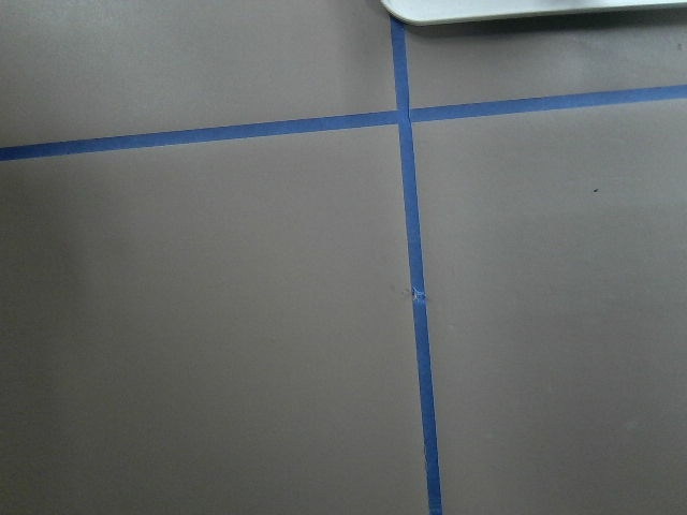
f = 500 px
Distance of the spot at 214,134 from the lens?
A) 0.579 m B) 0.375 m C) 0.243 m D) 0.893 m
B)
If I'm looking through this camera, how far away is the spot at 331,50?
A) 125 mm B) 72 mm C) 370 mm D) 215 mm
C)
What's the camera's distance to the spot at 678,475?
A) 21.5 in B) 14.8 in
B)
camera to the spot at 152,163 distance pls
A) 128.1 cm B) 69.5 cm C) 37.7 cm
C)
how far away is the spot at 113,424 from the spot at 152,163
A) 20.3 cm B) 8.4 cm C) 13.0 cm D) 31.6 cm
A)
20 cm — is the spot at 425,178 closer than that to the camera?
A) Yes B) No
B)
